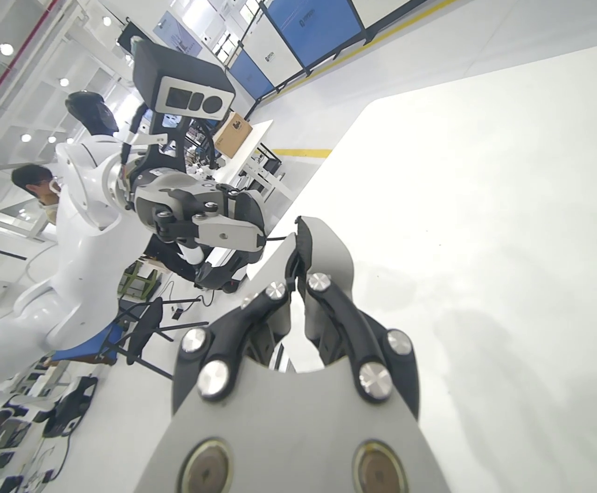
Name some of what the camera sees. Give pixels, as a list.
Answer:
- zip tie (278,239)

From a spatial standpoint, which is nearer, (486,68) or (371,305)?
(371,305)

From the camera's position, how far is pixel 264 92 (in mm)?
4477

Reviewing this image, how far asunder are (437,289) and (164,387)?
2.646 m

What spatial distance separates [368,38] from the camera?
2.415 meters

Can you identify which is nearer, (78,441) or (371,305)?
(371,305)

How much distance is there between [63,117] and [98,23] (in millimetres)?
1974

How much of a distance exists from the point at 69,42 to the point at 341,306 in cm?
650.2

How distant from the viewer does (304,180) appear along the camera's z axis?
196.1 centimetres

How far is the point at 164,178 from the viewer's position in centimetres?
18.6

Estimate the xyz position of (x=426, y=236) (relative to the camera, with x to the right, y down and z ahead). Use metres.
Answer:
(0.175, 0.003, 0.293)

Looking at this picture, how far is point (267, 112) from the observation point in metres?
4.061

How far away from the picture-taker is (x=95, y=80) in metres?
4.166

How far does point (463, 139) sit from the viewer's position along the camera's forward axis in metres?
0.331

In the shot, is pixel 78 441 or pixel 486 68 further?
pixel 78 441

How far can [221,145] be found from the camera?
151.8cm

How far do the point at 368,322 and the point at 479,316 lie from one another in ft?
0.719

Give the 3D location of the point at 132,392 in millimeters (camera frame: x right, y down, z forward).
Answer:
(-1977, 1836, 2402)
